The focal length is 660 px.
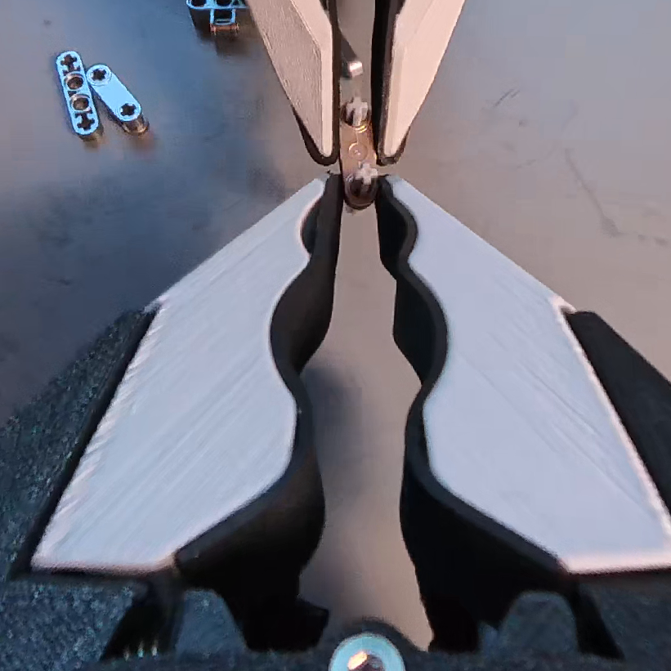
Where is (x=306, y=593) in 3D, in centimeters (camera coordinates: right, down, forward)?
(-0.6, 5.9, 16.4)

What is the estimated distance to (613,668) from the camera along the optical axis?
0.055m

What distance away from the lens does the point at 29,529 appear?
0.071m

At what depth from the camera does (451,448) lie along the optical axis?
0.077m

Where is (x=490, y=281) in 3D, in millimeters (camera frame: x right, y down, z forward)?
(25, -9, 101)

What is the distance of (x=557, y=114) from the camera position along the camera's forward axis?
193 millimetres

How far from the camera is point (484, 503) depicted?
0.071 meters

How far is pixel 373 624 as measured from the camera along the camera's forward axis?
6.33 inches

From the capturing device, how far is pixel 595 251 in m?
0.182

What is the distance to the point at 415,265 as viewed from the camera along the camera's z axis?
0.105 metres

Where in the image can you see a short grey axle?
[365,172]
